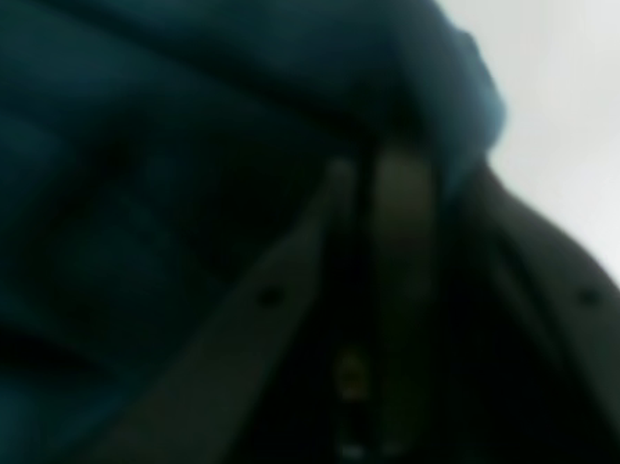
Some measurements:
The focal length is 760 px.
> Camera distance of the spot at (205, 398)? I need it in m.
0.071 m
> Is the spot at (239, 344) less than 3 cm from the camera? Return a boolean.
false
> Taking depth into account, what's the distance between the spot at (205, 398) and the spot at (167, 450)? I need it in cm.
0.7 cm
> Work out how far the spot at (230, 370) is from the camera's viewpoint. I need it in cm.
7.5 cm
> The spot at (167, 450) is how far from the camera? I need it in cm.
6.5 cm
